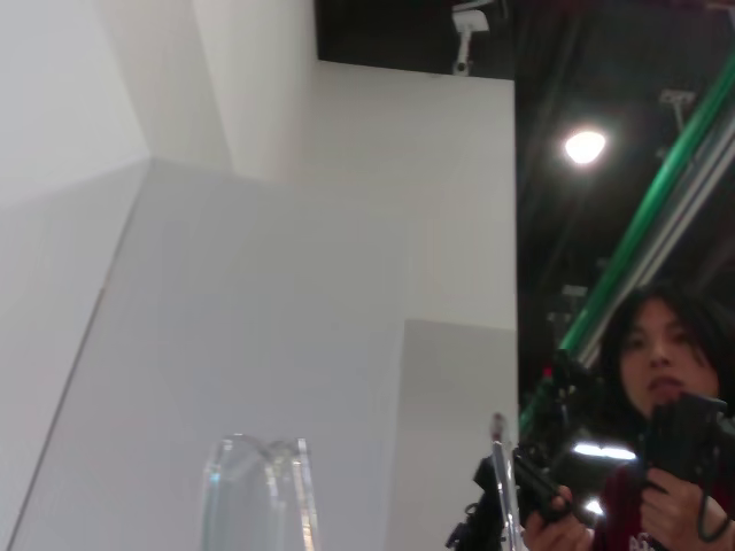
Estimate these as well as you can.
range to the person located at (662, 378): 1.19 m
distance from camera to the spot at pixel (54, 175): 0.79 m
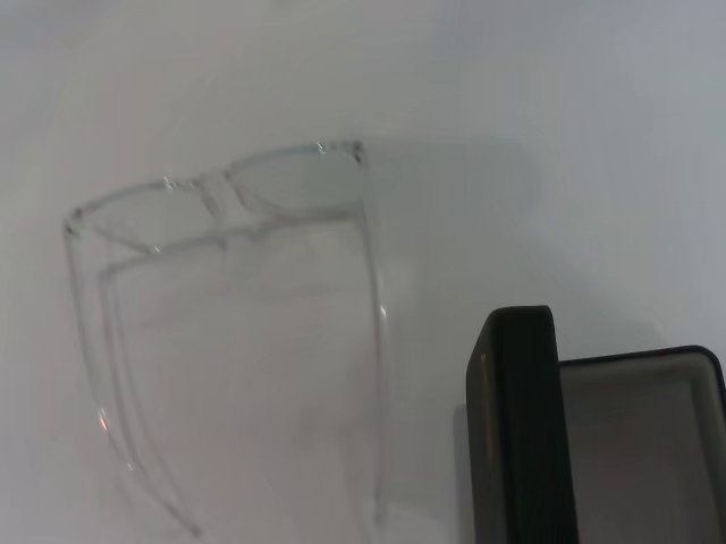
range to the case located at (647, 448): 0.27 m
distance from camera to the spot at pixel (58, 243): 0.39 m
